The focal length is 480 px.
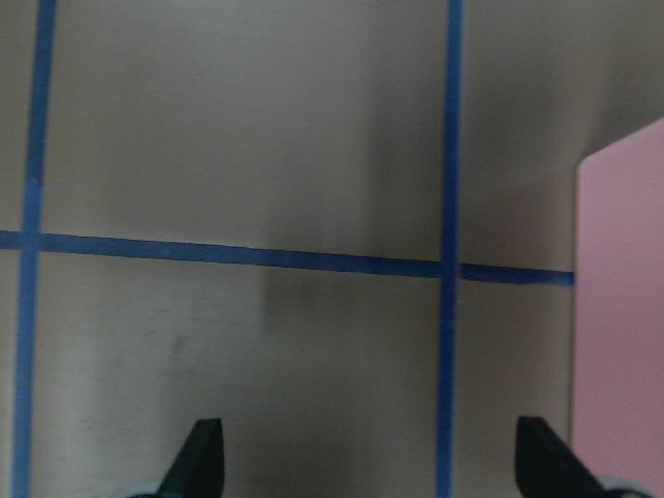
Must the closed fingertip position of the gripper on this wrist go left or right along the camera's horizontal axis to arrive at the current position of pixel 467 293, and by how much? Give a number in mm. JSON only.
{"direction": "right", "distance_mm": 70}

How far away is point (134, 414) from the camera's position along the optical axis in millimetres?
273

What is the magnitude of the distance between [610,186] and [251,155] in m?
0.209

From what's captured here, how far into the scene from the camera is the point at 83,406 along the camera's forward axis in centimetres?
26.9

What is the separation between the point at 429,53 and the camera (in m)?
0.299

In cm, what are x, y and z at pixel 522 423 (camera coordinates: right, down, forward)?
(5.5, 5.1, 14.1)

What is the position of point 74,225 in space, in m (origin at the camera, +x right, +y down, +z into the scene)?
(-0.147, -0.014, 0.271)

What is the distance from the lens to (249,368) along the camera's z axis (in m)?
0.281

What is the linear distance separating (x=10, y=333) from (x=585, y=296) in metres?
0.333

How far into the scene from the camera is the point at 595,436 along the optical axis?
0.274 meters

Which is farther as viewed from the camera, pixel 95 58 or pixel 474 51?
pixel 474 51

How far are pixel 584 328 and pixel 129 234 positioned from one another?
274 mm

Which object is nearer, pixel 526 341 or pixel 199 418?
pixel 199 418

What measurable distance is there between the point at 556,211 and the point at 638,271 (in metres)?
0.071

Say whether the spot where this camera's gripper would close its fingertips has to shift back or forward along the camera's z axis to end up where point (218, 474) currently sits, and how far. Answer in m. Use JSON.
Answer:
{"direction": "back", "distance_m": 0.022}

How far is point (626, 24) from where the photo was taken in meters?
0.314

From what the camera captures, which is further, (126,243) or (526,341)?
(526,341)

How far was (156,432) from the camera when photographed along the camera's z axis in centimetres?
27.4

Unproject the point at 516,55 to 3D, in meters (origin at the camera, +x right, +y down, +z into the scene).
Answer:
(0.115, -0.124, 0.305)

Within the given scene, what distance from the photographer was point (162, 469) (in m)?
0.274

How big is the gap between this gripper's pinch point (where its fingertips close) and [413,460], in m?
0.151

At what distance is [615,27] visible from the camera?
1.029 ft

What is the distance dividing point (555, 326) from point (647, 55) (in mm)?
189

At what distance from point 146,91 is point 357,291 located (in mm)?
169

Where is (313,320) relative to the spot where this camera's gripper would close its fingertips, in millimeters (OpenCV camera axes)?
(-25, -16, 126)
